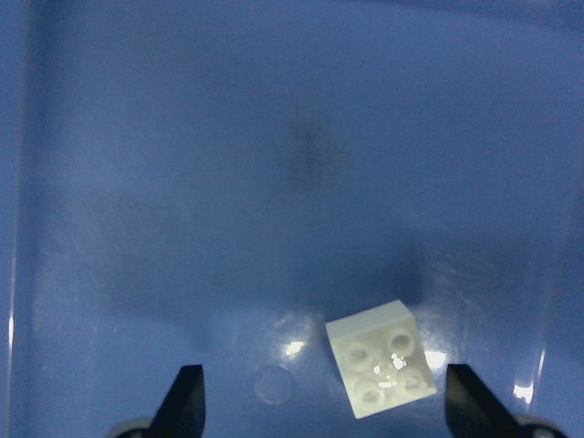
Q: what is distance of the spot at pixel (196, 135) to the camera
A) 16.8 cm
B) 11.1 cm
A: A
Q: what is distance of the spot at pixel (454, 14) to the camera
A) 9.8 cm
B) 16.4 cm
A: B
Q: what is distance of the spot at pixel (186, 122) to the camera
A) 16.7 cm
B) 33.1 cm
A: A
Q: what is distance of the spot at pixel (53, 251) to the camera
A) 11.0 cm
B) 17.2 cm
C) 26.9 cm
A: B
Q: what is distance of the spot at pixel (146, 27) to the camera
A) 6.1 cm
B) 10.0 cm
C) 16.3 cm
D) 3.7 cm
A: C
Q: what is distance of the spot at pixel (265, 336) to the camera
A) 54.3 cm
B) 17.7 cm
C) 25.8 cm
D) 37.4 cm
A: B
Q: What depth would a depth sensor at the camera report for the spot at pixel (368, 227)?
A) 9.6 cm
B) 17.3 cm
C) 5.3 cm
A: B
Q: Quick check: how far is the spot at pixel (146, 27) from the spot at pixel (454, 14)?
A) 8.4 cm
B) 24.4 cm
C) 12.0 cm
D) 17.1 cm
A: C
